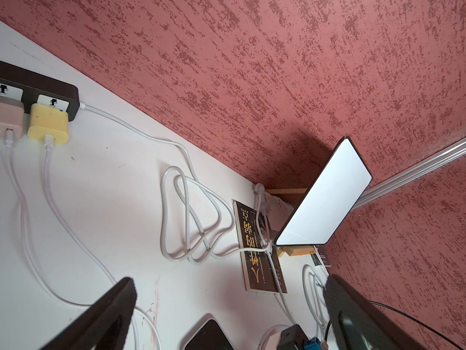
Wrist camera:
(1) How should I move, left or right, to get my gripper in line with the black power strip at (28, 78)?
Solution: left
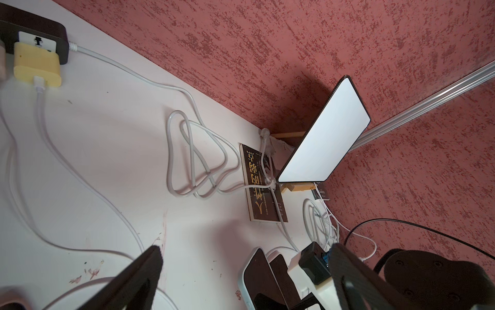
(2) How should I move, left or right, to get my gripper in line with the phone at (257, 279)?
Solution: right
